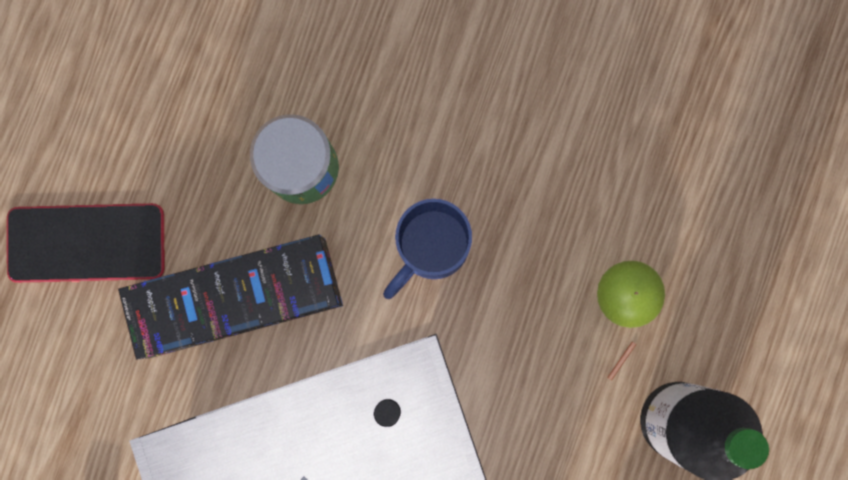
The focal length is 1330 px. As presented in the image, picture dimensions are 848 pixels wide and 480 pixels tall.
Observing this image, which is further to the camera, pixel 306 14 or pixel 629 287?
pixel 306 14

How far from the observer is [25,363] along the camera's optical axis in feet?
4.32

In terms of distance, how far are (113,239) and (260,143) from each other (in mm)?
206

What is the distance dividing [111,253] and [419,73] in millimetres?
354

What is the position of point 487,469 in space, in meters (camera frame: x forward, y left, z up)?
(1.303, -0.062, -0.225)

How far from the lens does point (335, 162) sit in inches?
50.28

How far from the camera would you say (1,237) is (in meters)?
1.32

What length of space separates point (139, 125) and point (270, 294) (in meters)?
0.23

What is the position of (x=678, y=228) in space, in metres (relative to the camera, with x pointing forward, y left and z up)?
(1.315, -0.252, 0.011)

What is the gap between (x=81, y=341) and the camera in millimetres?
1316

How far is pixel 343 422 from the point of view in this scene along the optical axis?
3.473ft

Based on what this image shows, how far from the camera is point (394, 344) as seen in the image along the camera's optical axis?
4.303 feet

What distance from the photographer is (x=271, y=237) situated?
1.32 metres

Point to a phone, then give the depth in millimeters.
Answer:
[85,243], 1314 millimeters

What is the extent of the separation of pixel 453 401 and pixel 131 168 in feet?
1.51

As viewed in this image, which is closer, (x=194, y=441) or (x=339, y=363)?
(x=194, y=441)

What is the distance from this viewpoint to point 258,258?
124.9 cm
